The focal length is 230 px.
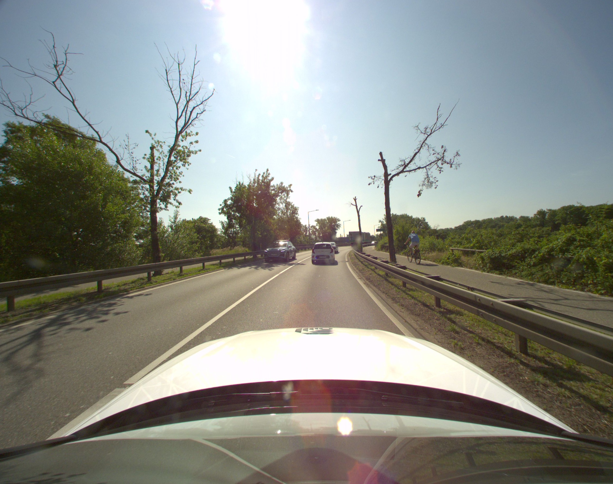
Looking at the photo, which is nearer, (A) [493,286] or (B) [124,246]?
(A) [493,286]

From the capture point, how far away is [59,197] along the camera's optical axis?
10.4m

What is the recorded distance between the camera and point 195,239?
24.8 m

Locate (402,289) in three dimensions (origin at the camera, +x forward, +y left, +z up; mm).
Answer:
(6271, -2519, -1306)

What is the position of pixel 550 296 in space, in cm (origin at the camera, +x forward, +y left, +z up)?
(503, -526, -120)

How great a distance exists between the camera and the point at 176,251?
64.7 feet

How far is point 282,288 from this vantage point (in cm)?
768

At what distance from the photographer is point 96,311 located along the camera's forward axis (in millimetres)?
5253

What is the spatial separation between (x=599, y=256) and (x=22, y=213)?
65.5 feet

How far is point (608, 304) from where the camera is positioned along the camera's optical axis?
4318mm

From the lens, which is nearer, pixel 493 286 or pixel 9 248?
pixel 493 286

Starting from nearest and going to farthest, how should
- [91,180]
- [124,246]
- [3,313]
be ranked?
[3,313], [91,180], [124,246]

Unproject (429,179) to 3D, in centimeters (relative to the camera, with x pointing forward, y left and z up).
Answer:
(980, -508, 256)

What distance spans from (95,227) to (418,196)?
52.9ft

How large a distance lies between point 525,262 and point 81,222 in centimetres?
1924

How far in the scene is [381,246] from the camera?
24.8 m

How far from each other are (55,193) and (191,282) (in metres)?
8.90

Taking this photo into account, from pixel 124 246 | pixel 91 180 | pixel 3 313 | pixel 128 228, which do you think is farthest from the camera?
pixel 124 246

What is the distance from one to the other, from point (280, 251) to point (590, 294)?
15.6 m

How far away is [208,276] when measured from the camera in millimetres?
10411

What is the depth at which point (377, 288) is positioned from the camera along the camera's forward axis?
696 centimetres

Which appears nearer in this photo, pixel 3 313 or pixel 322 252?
pixel 3 313

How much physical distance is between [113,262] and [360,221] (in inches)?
720
